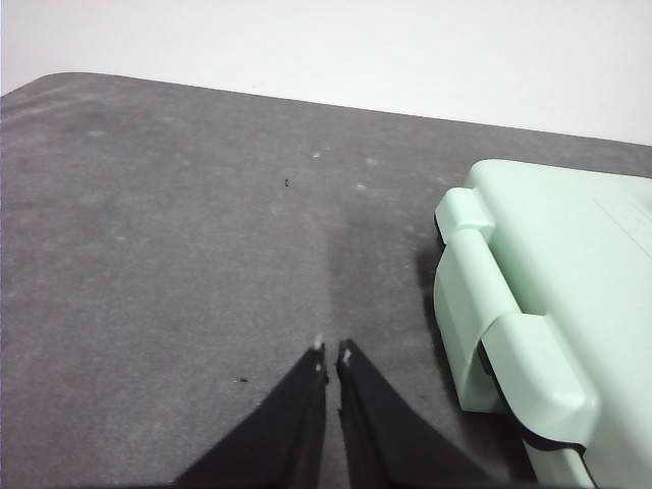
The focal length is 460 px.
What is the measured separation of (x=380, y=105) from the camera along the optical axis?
2.272 ft

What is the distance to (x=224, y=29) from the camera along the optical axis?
0.628 meters

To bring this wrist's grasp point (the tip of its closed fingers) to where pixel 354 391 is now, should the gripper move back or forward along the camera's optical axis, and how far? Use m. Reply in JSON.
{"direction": "back", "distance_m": 0.031}

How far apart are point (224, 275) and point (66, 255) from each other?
4.29 inches

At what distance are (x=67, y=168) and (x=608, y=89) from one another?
0.714 metres

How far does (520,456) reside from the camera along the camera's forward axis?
0.237 meters

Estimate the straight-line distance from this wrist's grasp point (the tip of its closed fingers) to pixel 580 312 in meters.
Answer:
0.131

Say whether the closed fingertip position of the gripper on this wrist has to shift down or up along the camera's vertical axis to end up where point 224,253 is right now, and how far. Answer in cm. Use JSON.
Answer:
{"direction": "up", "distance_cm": 2.3}

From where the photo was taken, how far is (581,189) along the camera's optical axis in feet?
1.020

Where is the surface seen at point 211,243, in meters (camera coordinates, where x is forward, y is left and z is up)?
(0.355, 0.094, 0.001)

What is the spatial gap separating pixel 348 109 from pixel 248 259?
411 mm

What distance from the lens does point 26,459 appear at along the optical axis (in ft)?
0.667

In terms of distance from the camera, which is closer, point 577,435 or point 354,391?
point 354,391

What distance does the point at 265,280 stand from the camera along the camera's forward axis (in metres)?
0.327

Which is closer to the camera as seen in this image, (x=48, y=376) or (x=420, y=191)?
(x=48, y=376)

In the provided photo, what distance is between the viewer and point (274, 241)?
36.9 cm

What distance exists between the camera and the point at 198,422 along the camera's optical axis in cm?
23.0

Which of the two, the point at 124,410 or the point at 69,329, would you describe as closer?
the point at 124,410

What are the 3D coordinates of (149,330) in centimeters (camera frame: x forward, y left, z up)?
(27.5, 10.9, -5.1)

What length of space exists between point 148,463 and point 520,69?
2.207ft

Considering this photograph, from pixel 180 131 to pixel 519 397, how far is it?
466 millimetres

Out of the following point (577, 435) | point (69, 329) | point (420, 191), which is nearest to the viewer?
point (577, 435)

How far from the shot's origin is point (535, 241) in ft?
0.811

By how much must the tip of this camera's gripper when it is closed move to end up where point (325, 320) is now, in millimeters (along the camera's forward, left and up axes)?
(179, 6, -20)

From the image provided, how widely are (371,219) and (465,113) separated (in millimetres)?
371

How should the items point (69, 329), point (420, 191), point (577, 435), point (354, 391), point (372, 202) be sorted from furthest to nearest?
1. point (420, 191)
2. point (372, 202)
3. point (69, 329)
4. point (577, 435)
5. point (354, 391)

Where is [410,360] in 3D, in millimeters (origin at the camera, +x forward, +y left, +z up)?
(282, -47, -70)
